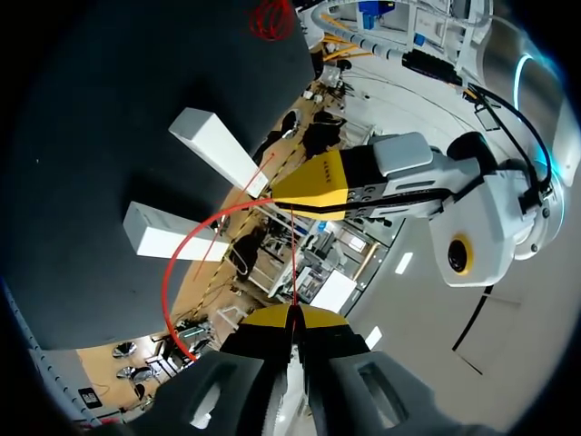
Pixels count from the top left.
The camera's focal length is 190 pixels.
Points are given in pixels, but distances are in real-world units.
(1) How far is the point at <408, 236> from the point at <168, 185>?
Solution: Approx. 6.07 m.
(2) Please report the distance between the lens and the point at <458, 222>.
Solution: Approx. 0.09 m.
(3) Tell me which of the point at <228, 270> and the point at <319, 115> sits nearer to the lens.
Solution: The point at <319, 115>.
